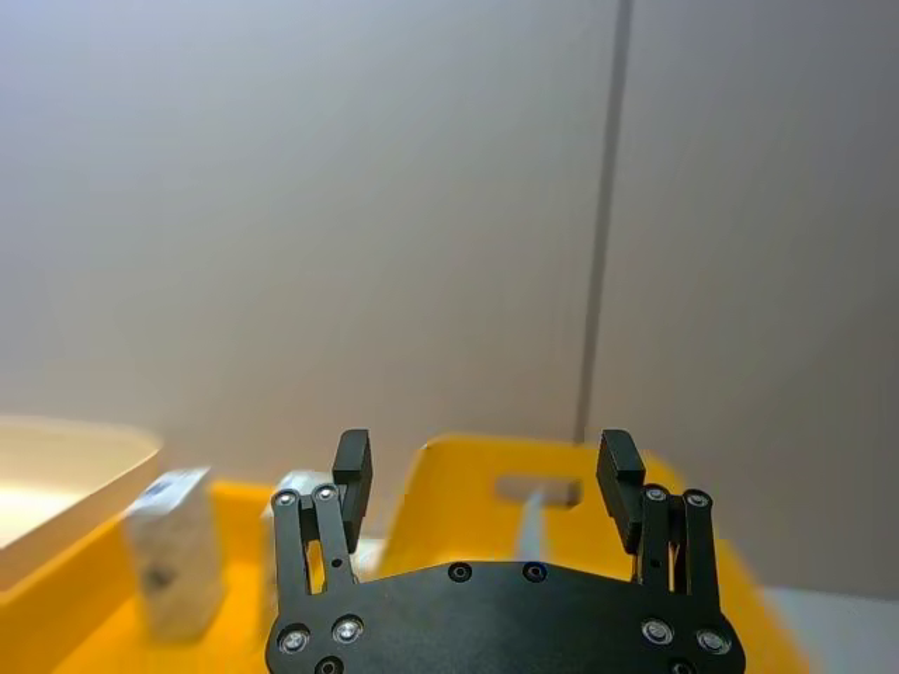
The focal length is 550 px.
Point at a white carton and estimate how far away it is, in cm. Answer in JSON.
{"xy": [170, 525], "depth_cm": 35.7}
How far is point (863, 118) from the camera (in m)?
0.414
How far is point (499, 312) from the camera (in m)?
0.477
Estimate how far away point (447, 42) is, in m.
0.441
